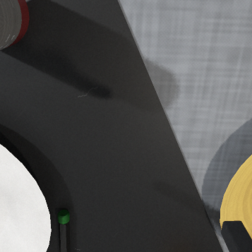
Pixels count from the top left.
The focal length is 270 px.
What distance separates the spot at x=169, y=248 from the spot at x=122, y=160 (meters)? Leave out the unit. 0.110
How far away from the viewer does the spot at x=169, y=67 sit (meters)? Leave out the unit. 0.192
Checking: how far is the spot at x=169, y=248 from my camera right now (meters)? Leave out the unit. 0.262
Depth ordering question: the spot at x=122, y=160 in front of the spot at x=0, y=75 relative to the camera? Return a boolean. false
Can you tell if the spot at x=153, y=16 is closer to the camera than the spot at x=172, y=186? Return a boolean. true
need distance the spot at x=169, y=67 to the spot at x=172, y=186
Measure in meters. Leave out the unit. 0.103
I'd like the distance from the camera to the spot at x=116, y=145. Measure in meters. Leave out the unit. 0.214
